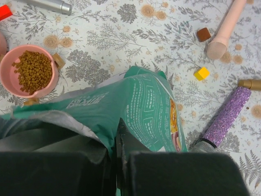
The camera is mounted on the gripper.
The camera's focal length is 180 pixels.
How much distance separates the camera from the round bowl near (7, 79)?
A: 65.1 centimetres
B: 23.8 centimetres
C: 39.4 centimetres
C: 39.4 centimetres
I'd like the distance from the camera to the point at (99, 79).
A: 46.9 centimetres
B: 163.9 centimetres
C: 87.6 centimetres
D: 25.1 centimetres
A: 46.9 centimetres
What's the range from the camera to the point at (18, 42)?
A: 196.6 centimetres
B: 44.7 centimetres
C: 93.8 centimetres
B: 44.7 centimetres
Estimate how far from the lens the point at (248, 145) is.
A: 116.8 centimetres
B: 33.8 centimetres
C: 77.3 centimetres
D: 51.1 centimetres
D: 51.1 centimetres
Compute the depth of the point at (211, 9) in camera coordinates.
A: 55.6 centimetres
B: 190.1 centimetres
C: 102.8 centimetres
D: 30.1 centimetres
A: 55.6 centimetres
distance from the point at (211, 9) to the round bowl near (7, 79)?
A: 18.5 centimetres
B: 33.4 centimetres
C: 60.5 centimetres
C: 60.5 centimetres
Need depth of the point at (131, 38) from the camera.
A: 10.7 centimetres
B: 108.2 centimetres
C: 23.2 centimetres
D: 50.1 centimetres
D: 50.1 centimetres
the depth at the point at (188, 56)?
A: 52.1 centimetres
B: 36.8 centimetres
A: 52.1 centimetres
